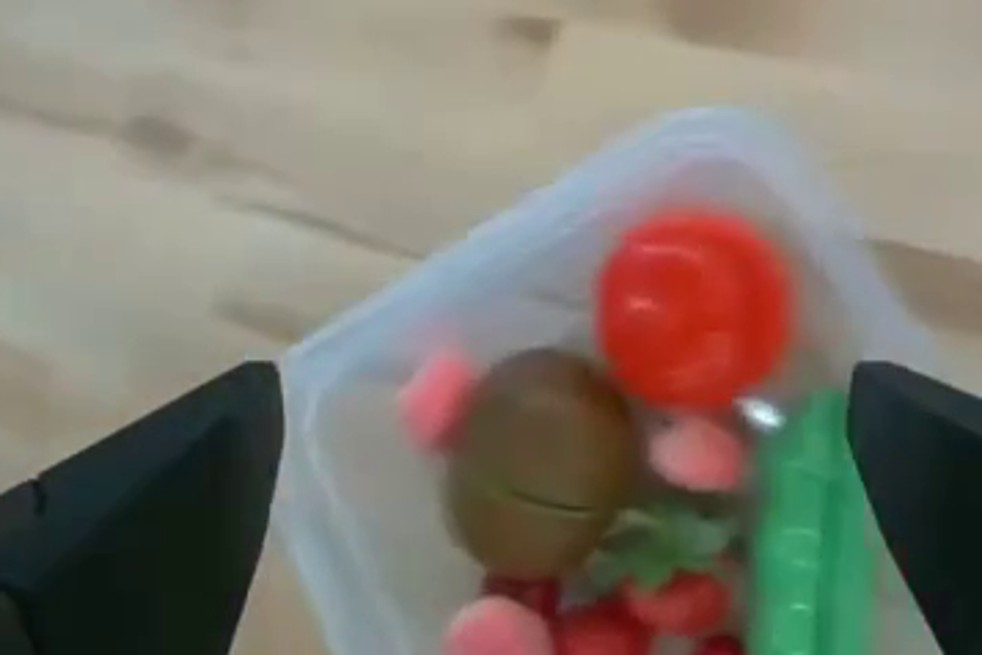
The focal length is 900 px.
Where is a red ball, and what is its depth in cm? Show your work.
Pixel: (694, 306)
Endpoints: (697, 207), (697, 411)
Apparent size = 411 - 207 = 204 px
Physical size ≈ 5.2 cm
Distance from the camera = focal length · physical size / apparent size = 900 · 5.2 / 204 = 22.9 cm
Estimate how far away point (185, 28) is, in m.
0.350
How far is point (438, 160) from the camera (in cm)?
30.5
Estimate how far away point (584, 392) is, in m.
0.240
